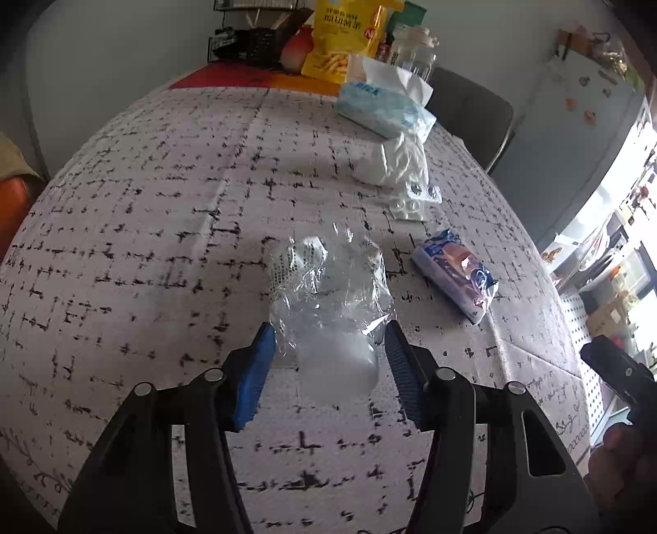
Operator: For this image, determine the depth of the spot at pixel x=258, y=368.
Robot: Its depth is about 8.7 cm.
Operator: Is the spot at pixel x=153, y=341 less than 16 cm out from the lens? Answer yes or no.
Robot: yes
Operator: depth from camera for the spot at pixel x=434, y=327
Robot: I'd estimate 16.3 cm.
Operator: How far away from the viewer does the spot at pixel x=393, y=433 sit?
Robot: Roughly 11.4 cm from the viewpoint.
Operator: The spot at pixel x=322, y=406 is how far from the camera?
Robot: About 11.7 cm.
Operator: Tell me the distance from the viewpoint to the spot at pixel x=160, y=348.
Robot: Around 11.2 cm.
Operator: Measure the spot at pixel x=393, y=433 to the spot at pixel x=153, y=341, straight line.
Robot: Somewhere around 14.4 cm.
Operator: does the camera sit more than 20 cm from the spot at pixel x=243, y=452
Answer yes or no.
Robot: no
